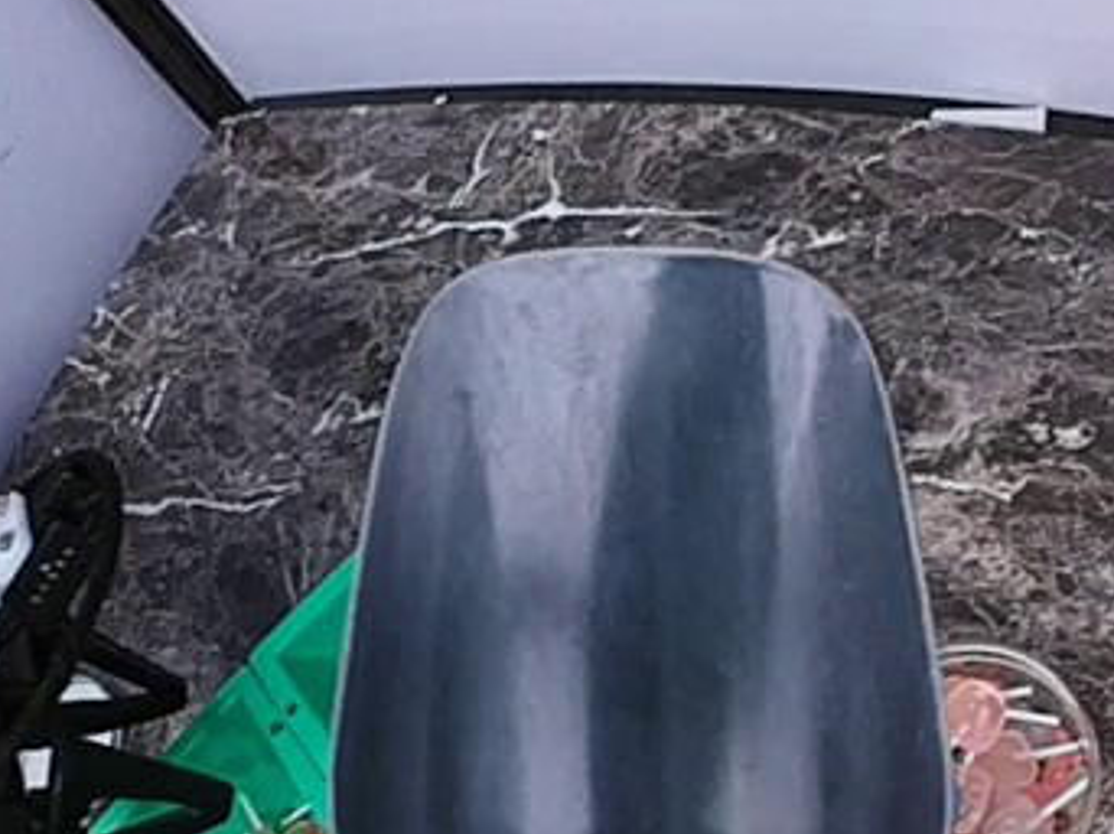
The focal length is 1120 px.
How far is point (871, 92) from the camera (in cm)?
56.3
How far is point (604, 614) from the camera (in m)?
0.137
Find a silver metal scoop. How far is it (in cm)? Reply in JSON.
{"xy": [643, 767], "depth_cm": 13.0}
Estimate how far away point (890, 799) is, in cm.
10.8
